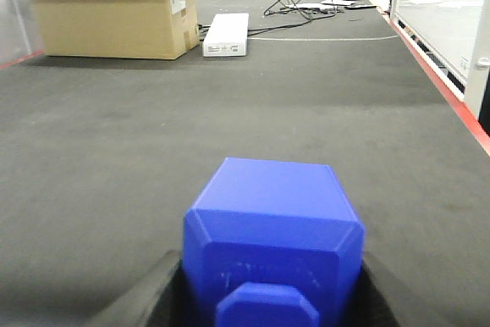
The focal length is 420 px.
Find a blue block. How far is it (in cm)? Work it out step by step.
Pixel: (269, 222)
Endpoints: (182, 258), (358, 274)
Apparent size = √((358 - 182)² + (274 - 258)²) = 177 px
Actual size ≈ 4.5 cm
Distance from the camera = focal length · actual size / apparent size = 420 · 4.5 / 177 = 10.7 cm
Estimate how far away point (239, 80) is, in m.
1.141
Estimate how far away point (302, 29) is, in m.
1.788
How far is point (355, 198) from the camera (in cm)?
60.4
